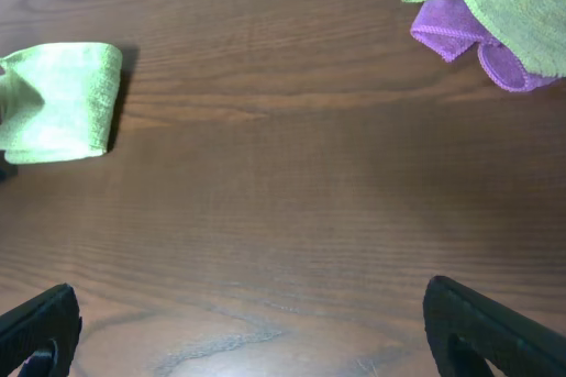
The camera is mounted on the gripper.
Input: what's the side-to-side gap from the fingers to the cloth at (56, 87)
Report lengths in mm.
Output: 209 mm left, approximately.
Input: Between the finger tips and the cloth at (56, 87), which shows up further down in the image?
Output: In the image, the finger tips appear further down.
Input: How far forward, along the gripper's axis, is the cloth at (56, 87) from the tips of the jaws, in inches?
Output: The cloth at (56, 87) is 12.8 in ahead.
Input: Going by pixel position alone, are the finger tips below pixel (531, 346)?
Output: No.
